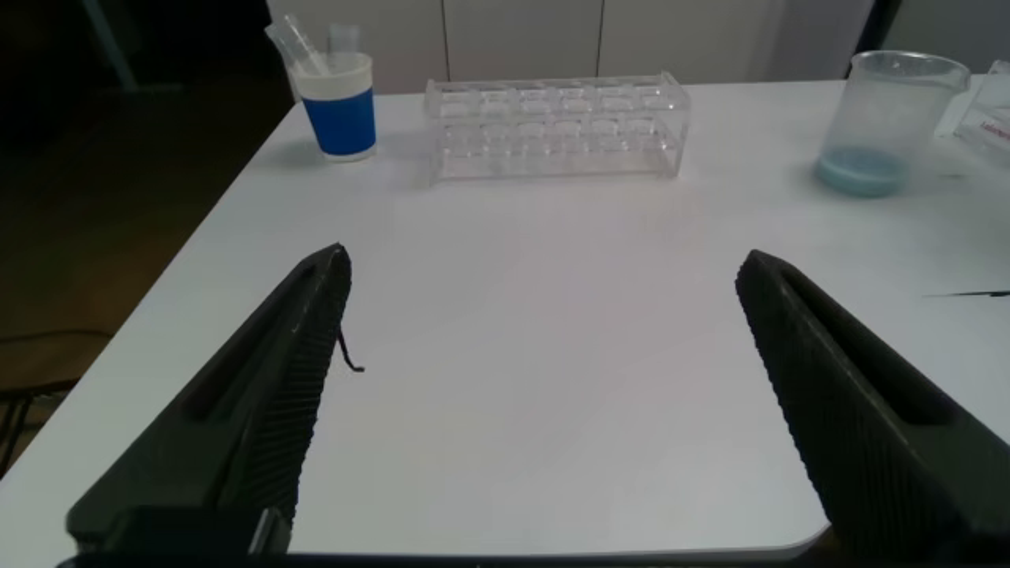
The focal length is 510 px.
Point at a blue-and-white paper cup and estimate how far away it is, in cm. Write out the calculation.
Pixel: (335, 93)
Endpoints: (331, 55), (336, 160)
Size in the image = sqrt((336 - 331)^2 + (160 - 55)^2) = 105 px
True size ≈ 10.6 cm
Distance from the camera = focal length * true size / size in the image = 510 * 10.6 / 105 = 51.5 cm
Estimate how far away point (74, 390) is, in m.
0.31
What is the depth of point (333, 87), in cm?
47.6
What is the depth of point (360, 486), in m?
0.26
